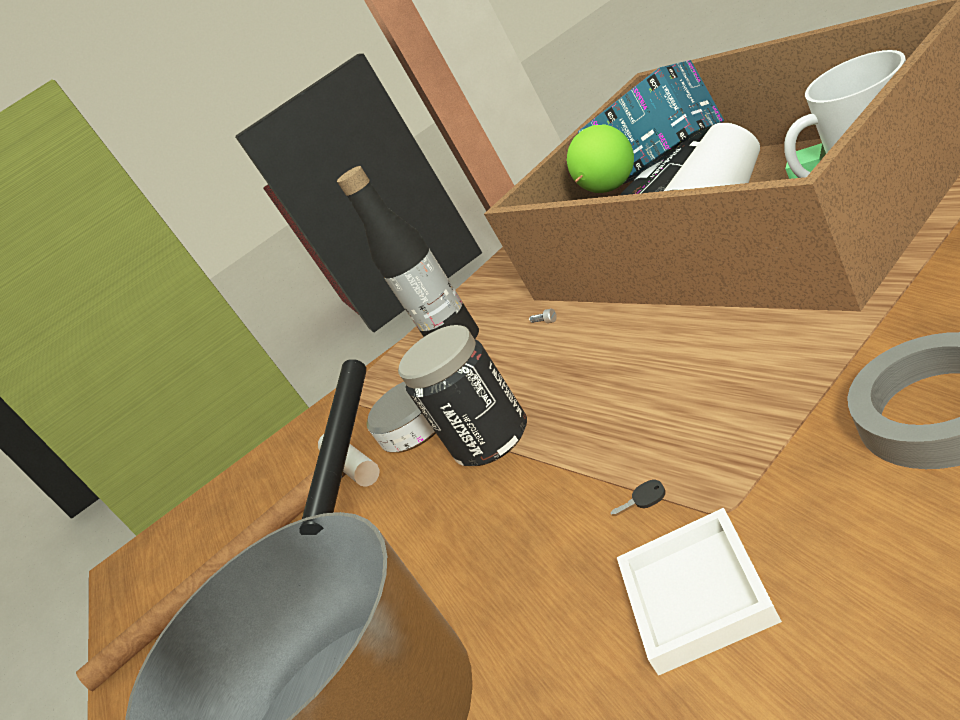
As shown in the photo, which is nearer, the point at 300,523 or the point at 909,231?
the point at 300,523

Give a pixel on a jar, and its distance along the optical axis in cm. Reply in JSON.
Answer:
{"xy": [463, 396], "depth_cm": 76.3}

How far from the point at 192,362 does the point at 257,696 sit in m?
1.845

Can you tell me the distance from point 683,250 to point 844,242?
0.489ft

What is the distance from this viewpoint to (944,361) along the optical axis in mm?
603

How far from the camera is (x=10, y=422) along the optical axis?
3.077 m

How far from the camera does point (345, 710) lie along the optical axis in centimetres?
50.7

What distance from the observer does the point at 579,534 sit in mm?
669

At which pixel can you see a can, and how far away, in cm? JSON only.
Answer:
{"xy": [398, 422], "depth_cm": 87.8}

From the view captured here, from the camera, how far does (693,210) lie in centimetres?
75.4

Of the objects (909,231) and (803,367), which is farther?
(909,231)

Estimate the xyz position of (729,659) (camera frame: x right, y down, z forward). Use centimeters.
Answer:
(14.5, 17.5, 51.7)

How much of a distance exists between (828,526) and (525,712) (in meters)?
0.224

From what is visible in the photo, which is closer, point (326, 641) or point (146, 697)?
point (146, 697)

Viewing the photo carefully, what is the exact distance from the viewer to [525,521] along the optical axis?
714mm

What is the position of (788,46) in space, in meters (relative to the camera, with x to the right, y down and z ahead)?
(0.321, -0.326, 0.924)

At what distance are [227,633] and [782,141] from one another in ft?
2.559

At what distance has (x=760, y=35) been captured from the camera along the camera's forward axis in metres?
3.625

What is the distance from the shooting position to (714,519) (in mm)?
590
